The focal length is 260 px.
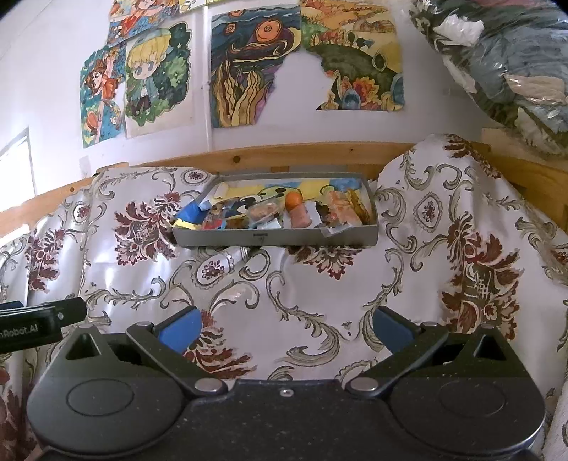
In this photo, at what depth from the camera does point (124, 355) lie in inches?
2.76

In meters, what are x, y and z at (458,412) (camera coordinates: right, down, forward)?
(0.036, 0.036, 0.039)

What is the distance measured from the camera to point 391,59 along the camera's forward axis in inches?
21.30

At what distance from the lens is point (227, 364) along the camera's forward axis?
10.78 inches

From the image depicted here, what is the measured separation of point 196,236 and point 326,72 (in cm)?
52.7

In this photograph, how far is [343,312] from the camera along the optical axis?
13.21 inches

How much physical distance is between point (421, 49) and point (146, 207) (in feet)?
2.638

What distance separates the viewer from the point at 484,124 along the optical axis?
1.828 feet

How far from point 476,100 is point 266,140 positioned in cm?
54.3

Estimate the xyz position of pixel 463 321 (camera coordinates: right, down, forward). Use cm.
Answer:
(17.2, 7.5, 20.9)

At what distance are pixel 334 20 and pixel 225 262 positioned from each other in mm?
679

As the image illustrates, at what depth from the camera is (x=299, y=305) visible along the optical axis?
359 millimetres

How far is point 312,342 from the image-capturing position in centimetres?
29.4

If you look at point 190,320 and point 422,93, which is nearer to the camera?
point 190,320

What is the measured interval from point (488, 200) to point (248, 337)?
401 mm

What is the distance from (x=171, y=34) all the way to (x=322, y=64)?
1.566ft

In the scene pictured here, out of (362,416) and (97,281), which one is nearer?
(362,416)

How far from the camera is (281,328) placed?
1.062 ft

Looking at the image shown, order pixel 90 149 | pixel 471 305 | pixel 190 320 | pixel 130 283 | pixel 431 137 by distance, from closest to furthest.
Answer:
pixel 190 320 → pixel 471 305 → pixel 130 283 → pixel 431 137 → pixel 90 149

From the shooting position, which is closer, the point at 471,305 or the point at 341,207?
the point at 471,305

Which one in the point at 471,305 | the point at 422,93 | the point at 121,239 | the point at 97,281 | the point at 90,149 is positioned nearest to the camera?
the point at 471,305

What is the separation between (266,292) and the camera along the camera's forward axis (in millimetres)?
362

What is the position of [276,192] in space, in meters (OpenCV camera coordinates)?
(-0.025, -0.119, 0.599)
